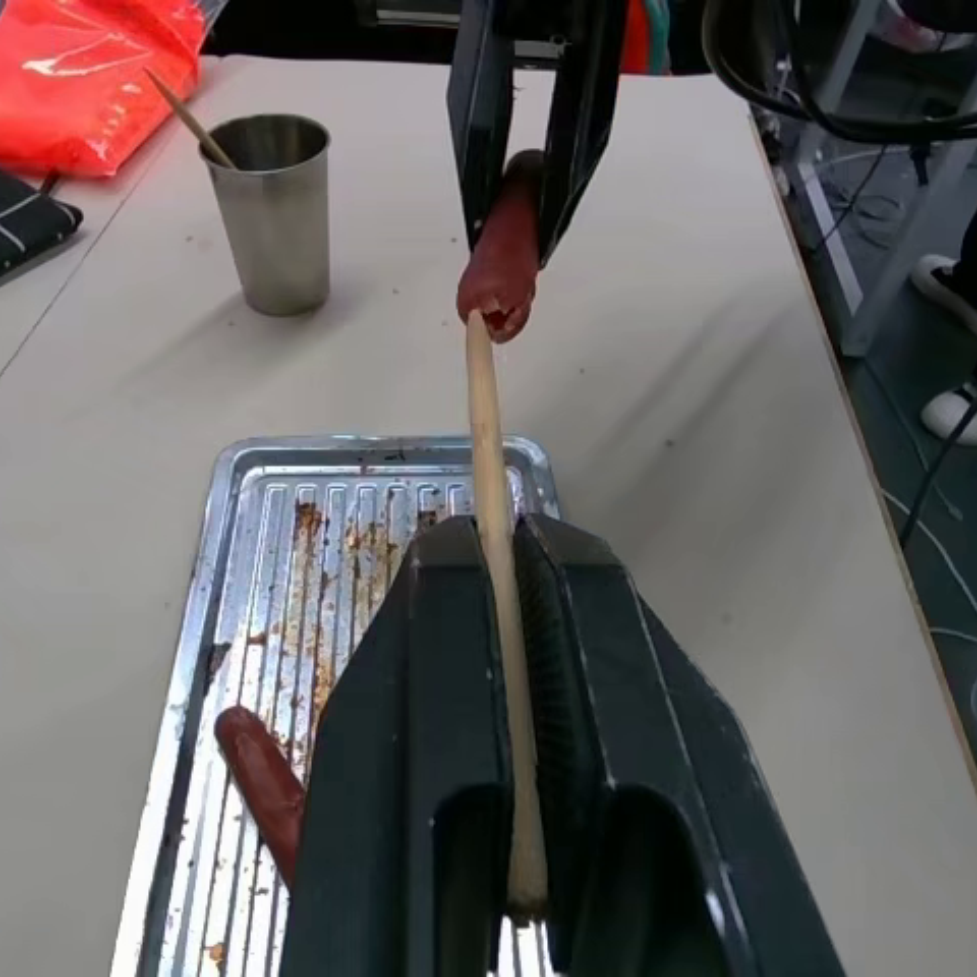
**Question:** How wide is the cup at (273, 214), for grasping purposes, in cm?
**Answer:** approximately 5 centimeters

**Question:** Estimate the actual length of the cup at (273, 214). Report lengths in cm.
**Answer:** approximately 10 centimeters

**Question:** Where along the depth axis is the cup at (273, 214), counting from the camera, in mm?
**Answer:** approximately 372 millimeters

